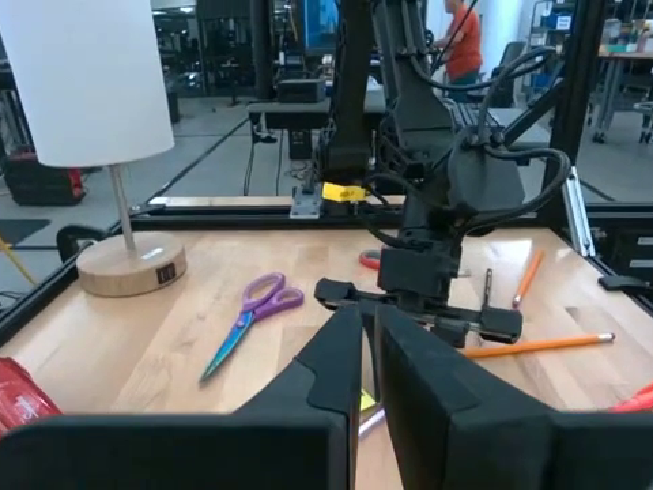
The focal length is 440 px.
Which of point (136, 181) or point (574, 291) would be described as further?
point (136, 181)

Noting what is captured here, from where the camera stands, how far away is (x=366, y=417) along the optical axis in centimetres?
37.0

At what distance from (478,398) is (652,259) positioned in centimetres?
87.1

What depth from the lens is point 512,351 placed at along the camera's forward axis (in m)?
0.441

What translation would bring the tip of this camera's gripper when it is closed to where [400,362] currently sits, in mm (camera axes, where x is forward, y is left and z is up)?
(-29, -3, -1)

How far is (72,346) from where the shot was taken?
466 millimetres

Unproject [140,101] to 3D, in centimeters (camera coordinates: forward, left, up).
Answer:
(50.6, 21.3, 16.5)

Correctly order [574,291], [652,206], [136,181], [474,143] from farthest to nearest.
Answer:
[136,181] → [652,206] → [574,291] → [474,143]

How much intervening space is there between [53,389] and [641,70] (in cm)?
601.9

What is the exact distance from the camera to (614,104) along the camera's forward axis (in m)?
4.893

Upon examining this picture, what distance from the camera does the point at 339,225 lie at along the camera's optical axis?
0.749m

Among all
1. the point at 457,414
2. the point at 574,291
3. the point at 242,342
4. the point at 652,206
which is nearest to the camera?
the point at 457,414

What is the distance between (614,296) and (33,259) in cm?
296.4

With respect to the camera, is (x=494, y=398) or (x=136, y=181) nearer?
(x=494, y=398)

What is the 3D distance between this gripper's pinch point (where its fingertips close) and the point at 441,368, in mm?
39

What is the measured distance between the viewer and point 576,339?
0.452 metres

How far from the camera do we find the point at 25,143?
12.107 ft

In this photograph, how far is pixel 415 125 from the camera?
416 millimetres

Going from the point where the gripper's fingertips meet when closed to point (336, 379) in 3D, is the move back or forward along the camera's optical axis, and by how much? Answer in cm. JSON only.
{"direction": "back", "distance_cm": 4.1}

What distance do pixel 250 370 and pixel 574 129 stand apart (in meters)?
0.599

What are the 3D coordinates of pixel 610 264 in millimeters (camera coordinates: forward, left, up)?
(755, -491, -34)

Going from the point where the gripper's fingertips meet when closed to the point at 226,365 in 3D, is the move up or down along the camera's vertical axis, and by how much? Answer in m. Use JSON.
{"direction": "down", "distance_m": 0.099}

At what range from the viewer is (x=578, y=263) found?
2.040 ft

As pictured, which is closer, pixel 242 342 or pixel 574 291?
pixel 242 342

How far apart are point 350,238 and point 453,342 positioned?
36.0cm

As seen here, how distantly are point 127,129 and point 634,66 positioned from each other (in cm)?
583.3

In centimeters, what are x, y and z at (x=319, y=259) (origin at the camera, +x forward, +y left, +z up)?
(64.5, 1.1, -2.1)
